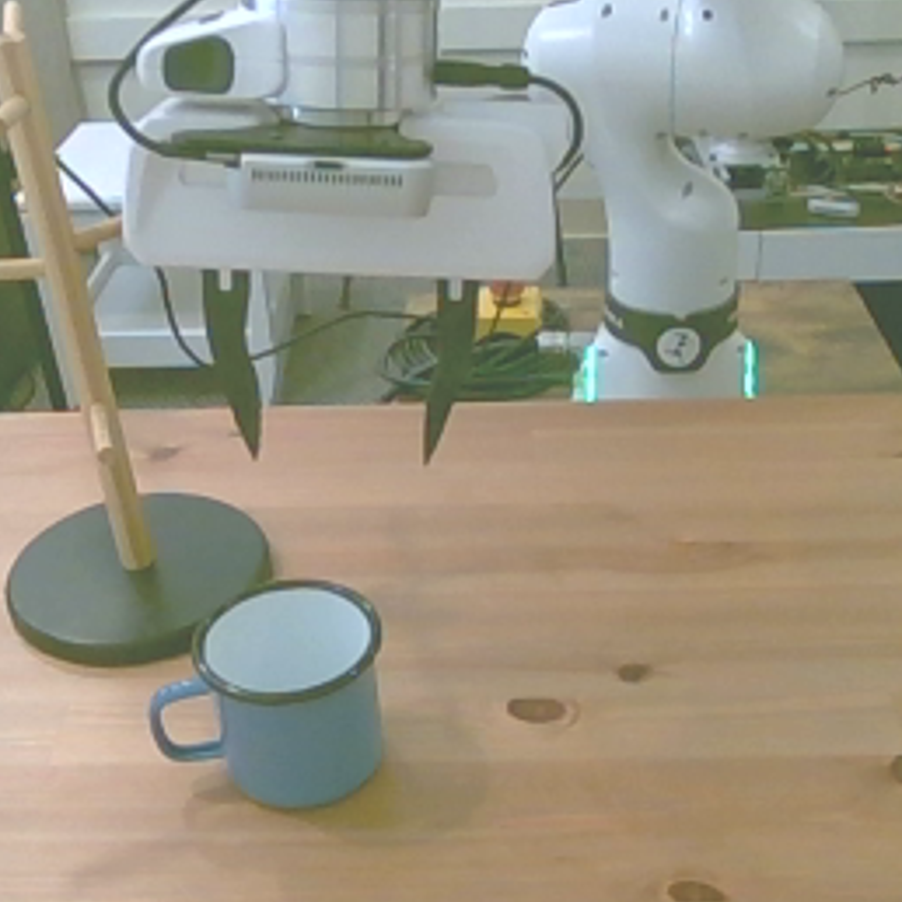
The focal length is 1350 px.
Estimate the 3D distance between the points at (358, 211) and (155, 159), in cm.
9.2
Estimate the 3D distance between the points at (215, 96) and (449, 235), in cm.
12.0
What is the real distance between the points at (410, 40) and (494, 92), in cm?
5.2
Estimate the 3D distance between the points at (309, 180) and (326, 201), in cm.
1.2
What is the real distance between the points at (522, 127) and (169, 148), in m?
0.16
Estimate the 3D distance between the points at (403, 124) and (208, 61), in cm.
8.8
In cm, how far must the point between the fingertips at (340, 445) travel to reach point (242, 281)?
9.9
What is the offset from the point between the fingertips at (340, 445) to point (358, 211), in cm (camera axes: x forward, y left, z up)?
-7.2, -1.5, 10.3
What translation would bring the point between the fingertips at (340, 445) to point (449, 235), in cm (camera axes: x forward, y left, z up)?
-6.7, -5.6, 9.3
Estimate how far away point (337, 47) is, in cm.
55.7
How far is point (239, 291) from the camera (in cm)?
63.8
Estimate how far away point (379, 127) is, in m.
0.59
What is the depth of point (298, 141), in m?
0.59
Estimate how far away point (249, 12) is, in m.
0.57
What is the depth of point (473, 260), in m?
0.62
